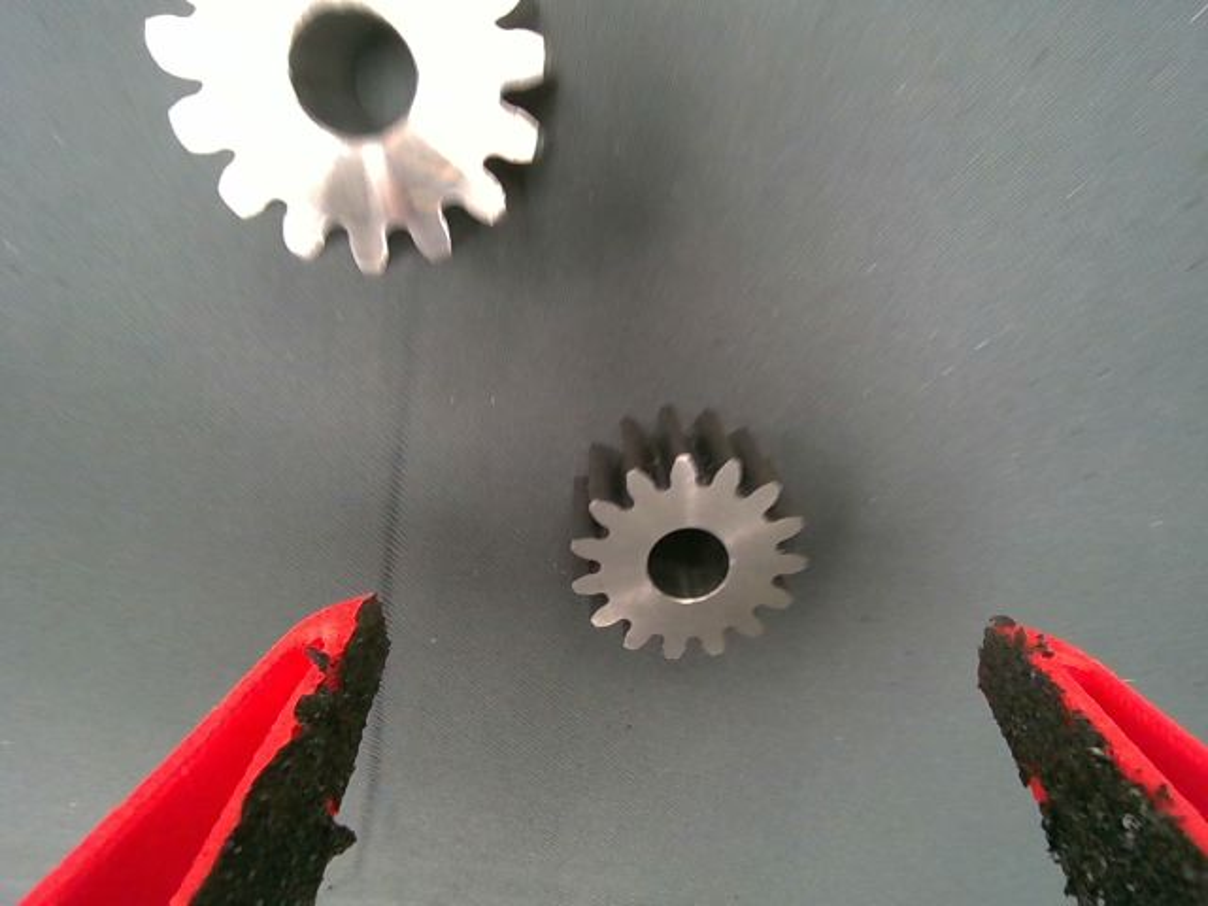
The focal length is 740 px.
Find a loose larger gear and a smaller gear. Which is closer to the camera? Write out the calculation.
Loose larger gear: at (374, 167), depth ≈ 9.9 cm
Smaller gear: at (635, 580), depth ≈ 13.5 cm
Depths: 9.9 < 13.5
Closer to the camera: loose larger gear
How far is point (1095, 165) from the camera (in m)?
0.133
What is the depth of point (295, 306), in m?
0.136
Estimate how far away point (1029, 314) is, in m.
0.144
